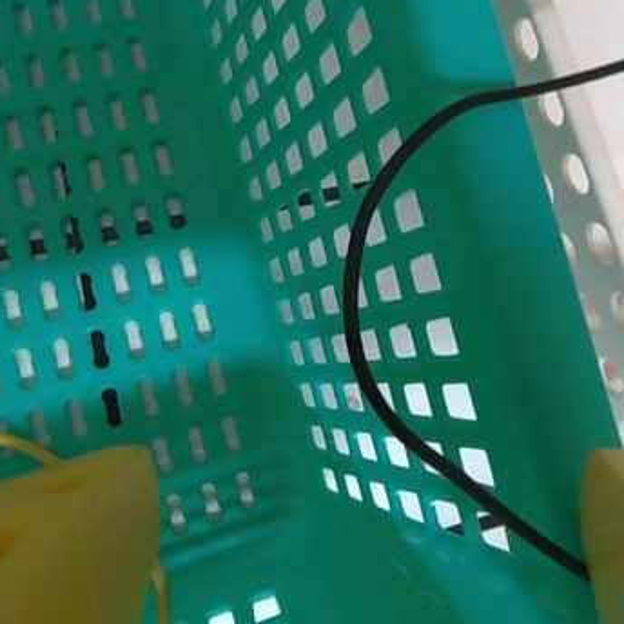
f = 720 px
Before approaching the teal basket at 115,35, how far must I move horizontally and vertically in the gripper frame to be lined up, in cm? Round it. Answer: Left: 7 cm and up: 3 cm.
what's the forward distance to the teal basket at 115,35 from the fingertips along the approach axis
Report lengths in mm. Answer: 129 mm.
